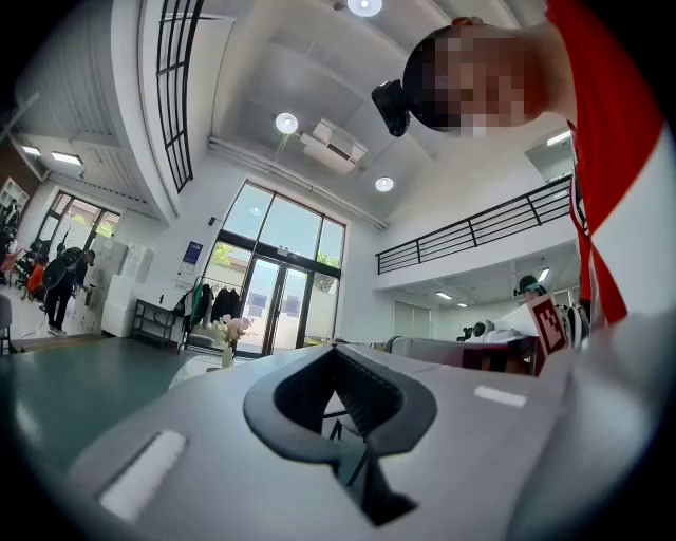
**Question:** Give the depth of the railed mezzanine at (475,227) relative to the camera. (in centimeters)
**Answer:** 306.0 cm

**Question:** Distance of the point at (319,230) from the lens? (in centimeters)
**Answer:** 500.9 cm

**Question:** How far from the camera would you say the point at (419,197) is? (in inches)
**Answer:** 183.4 in

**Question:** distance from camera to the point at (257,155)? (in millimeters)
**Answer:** 3502 mm

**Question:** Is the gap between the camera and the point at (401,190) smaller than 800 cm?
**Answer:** yes

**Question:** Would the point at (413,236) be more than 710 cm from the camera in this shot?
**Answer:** no

